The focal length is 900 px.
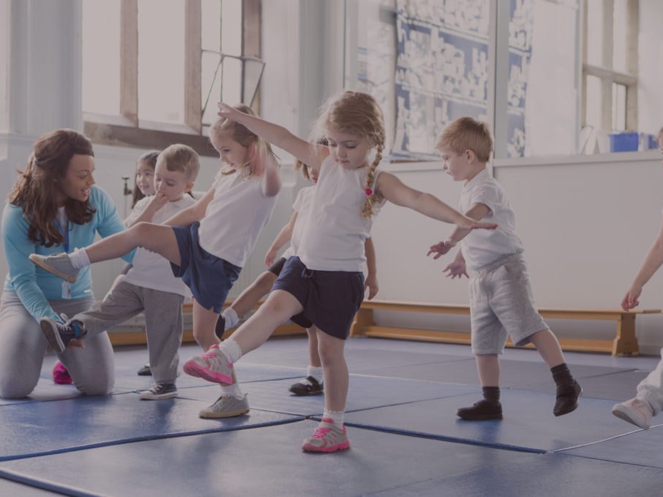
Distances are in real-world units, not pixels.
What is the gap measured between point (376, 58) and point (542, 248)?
2.36 metres

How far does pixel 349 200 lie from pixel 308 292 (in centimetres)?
32

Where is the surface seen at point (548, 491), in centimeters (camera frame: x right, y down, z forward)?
(55, 61, 226)

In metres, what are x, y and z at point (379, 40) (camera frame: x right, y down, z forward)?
(0.42, -1.80, 7.77)

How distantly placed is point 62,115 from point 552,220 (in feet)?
11.5

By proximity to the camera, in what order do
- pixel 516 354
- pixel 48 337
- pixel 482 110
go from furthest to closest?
1. pixel 482 110
2. pixel 516 354
3. pixel 48 337

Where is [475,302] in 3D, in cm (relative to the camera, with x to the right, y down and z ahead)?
(56, 21, 349)

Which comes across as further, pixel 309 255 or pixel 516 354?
pixel 516 354

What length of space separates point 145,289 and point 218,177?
0.66 meters

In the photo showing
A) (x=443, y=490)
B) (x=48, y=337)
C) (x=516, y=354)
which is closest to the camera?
(x=443, y=490)

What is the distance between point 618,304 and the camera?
613 cm

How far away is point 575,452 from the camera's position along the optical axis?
8.98 feet

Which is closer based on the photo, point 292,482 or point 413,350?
point 292,482

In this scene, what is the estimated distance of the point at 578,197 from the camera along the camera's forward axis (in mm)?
6368

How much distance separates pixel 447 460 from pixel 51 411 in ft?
5.15

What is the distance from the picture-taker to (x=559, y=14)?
314 inches

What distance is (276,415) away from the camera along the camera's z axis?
132 inches

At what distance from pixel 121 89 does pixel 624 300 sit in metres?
5.00

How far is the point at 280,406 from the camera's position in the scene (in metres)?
3.59

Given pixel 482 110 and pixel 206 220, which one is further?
pixel 482 110

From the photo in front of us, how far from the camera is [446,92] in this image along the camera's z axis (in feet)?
24.6

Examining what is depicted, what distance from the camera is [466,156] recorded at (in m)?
3.47

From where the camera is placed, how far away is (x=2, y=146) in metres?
5.75
